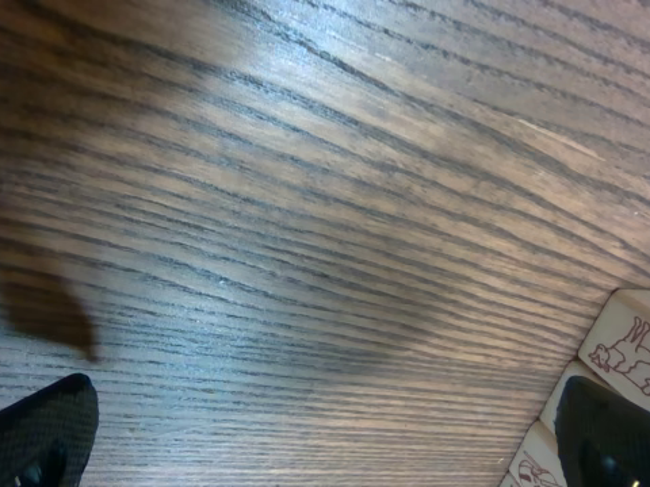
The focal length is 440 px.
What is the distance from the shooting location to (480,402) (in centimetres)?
15.5

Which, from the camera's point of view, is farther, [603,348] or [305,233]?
[603,348]

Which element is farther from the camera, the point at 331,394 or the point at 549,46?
the point at 331,394

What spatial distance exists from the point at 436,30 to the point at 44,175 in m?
0.083

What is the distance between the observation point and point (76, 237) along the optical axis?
0.088 metres

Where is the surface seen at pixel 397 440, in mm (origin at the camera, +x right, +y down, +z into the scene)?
(25, 68, 151)

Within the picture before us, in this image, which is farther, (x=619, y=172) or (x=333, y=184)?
(x=619, y=172)

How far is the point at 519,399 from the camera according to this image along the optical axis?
0.162 meters

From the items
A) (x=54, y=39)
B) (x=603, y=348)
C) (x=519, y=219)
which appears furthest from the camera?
(x=603, y=348)

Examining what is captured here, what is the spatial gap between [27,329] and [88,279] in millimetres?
18

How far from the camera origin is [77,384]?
0.086 meters

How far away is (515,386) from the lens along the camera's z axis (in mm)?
157

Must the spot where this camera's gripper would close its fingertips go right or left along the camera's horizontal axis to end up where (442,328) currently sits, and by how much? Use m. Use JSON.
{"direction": "right", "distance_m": 0.037}

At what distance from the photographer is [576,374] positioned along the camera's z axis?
0.524ft

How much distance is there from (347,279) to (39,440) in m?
0.071

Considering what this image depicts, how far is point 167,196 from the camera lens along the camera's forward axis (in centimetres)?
9.0

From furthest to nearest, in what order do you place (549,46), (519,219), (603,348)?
(603,348), (519,219), (549,46)

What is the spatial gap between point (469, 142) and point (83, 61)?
8.2 cm

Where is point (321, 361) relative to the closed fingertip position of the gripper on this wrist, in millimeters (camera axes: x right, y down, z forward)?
(1, -1, 29)

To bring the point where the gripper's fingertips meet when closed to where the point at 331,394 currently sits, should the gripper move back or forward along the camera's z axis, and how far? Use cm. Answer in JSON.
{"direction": "forward", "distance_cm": 3.6}

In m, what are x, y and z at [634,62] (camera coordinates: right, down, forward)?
(0.077, -0.045, 0.109)

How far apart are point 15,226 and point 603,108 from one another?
5.43 inches

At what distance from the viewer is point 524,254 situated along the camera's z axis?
128mm

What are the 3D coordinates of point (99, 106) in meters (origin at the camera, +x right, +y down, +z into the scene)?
(-0.041, -0.025, 0.079)

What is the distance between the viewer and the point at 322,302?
0.114m

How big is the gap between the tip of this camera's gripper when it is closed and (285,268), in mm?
31

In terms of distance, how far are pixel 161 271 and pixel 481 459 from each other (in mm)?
147
